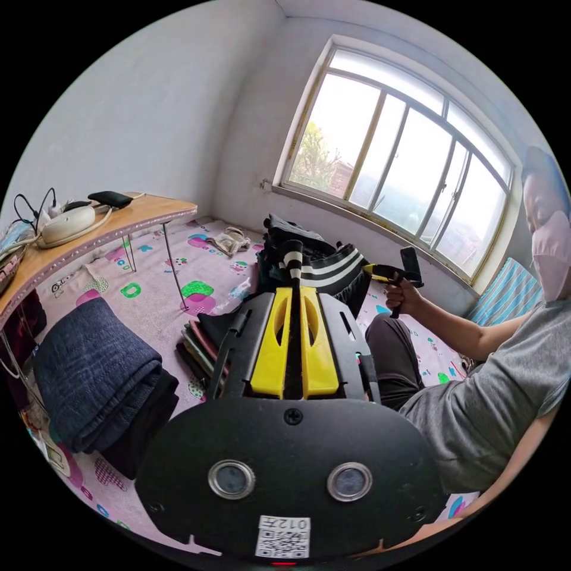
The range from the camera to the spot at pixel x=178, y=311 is 0.6 m.
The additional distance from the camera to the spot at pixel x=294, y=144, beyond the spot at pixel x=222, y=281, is 0.5 m.
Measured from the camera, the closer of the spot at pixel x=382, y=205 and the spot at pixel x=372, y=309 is the spot at pixel x=372, y=309.
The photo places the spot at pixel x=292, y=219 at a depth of 1.6 m.
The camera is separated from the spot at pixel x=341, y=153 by 1.4 m.
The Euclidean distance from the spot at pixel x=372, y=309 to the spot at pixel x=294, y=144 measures 1.8 m.
